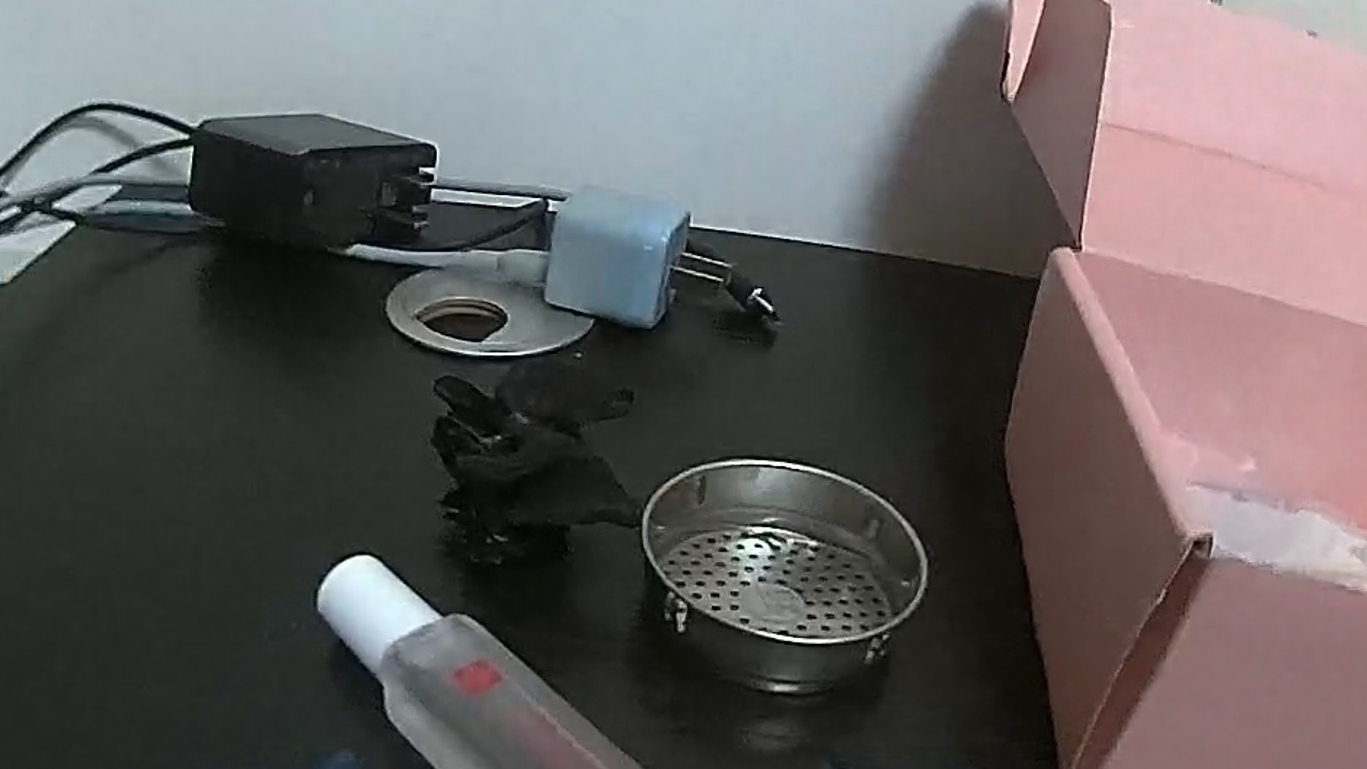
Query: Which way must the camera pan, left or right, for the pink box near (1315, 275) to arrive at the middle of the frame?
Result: right
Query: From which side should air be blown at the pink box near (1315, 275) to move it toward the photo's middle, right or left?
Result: right
